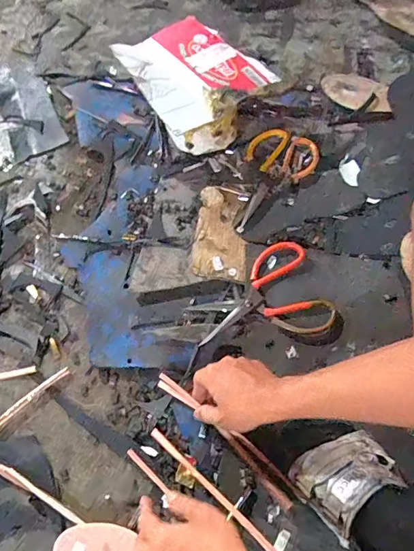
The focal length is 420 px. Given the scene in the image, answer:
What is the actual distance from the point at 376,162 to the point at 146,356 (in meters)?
0.482

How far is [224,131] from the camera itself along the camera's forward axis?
678mm

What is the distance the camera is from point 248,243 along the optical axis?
2.105 ft

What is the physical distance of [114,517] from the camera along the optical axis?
1.635ft

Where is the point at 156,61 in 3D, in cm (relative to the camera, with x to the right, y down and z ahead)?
(-8.1, -34.9, 67.8)

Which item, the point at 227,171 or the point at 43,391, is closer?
the point at 43,391

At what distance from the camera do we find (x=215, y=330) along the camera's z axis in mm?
574

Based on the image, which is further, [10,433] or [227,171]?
[227,171]

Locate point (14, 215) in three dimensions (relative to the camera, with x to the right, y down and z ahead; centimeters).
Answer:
(-31.6, -9.8, 68.3)

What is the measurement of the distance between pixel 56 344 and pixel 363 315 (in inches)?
17.03

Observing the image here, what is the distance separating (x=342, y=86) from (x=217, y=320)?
0.510 metres

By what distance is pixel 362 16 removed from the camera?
82.1cm

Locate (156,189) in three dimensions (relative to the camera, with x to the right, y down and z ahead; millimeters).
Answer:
(-84, -145, 699)

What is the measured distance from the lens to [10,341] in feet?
1.954

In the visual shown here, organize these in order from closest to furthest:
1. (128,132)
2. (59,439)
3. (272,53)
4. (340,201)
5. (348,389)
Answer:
(348,389) → (59,439) → (340,201) → (128,132) → (272,53)

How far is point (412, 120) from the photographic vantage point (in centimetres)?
72.8

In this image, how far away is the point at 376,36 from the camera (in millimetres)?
809

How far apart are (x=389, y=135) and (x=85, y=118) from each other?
1.758 feet

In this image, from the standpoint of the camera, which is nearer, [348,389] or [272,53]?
[348,389]

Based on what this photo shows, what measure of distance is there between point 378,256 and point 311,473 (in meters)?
0.332

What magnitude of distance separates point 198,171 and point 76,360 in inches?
14.26

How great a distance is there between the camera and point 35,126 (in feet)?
2.474

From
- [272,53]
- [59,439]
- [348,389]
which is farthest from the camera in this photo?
[272,53]
